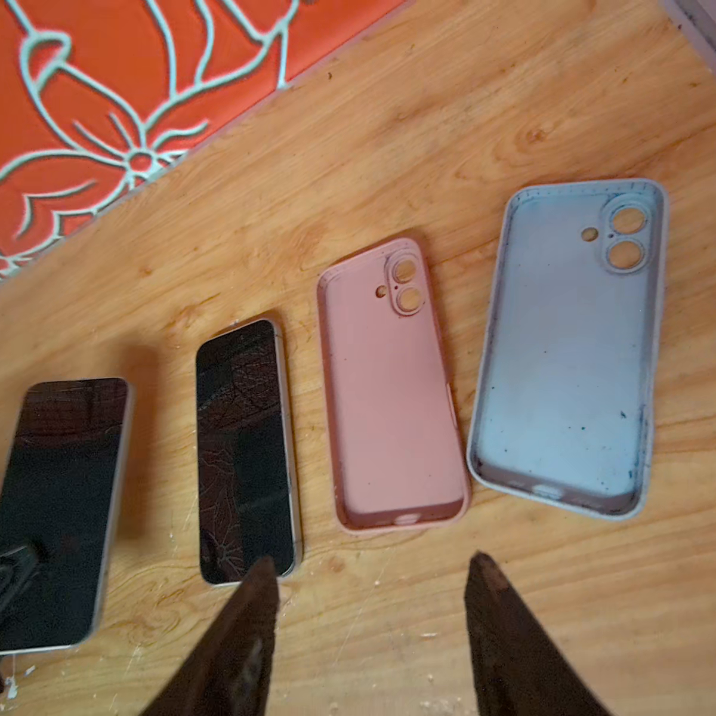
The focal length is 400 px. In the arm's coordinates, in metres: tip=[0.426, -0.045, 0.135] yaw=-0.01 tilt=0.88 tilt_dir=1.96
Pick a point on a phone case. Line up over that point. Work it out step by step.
Phone case: at (395, 443)
Spot straight below the gripper: (469, 530)
Error right in the picture: about -0.035 m
Error up in the picture: about 0.040 m
Picture right, in the arm's axes = (cos(yaw), sin(yaw)) = (cos(-0.01), sin(-0.01)) = (1.000, -0.010)
Picture up, in the arm's axes = (-sin(yaw), cos(yaw)) = (0.010, 1.000)
Move = error right * picture right + error up * picture up = -0.035 * (1.000, -0.010) + 0.040 * (0.010, 1.000) = (-0.035, 0.040) m
Goal = tip + move = (0.426, -0.045) + (-0.035, 0.040) = (0.391, -0.005) m
Length of the move = sqrt((-0.035)^2 + 0.040^2) = 0.053 m
Lined up already (within 0.02 m)? 0.053 >= 0.02, so no
